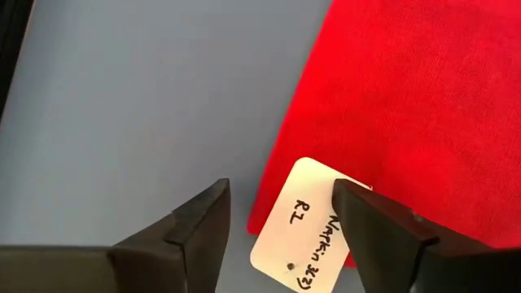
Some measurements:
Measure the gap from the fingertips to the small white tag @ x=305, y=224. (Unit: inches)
0.6 in
